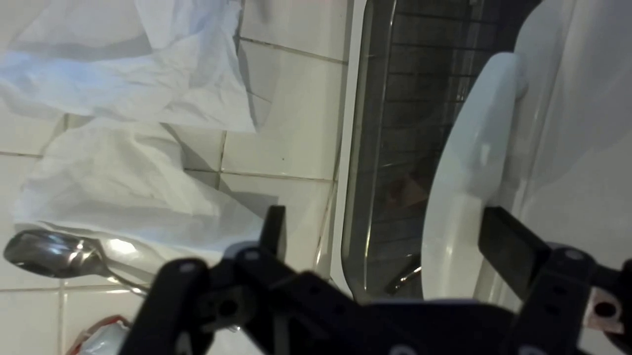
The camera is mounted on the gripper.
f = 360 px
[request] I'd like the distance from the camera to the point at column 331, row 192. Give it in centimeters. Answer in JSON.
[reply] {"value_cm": 36.1}
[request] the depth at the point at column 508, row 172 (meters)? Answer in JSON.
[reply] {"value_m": 0.151}
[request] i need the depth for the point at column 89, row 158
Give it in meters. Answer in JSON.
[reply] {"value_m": 0.268}
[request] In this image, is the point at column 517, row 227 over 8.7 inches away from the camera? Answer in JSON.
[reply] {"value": false}
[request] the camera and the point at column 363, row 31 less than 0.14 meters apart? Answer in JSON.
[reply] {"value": false}
